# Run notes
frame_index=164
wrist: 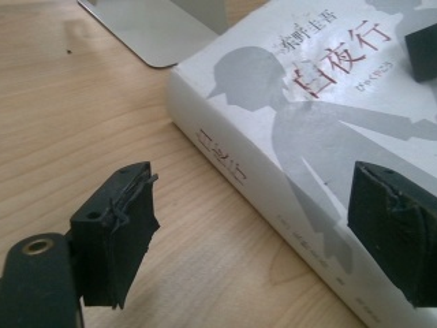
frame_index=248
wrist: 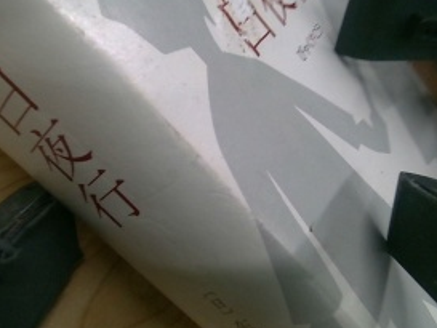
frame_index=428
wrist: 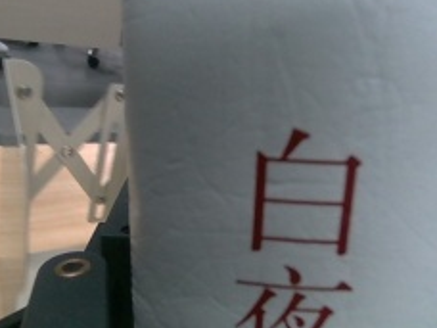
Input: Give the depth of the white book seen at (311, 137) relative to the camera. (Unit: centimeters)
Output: Around 5.2 cm
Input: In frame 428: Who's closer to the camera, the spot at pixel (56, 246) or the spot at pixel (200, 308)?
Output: The spot at pixel (200, 308)
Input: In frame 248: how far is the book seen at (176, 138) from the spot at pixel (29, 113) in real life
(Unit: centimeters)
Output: Around 2.6 cm
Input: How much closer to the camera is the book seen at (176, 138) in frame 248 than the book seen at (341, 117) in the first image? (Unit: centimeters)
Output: 8.5 cm
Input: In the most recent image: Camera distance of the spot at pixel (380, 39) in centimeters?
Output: Around 4.9 cm
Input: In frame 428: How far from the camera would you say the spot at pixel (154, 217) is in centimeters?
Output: Around 6.0 cm
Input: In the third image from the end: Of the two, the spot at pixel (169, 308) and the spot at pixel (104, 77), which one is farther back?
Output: The spot at pixel (104, 77)
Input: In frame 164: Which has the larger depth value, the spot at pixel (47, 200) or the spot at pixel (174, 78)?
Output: The spot at pixel (174, 78)
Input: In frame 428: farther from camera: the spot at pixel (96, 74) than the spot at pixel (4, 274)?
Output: Yes
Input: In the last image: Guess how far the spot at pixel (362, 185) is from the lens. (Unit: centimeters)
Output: Around 5.4 cm
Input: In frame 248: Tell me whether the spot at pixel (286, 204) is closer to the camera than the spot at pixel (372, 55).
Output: Yes
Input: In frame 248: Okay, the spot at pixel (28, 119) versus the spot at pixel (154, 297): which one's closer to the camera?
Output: The spot at pixel (28, 119)
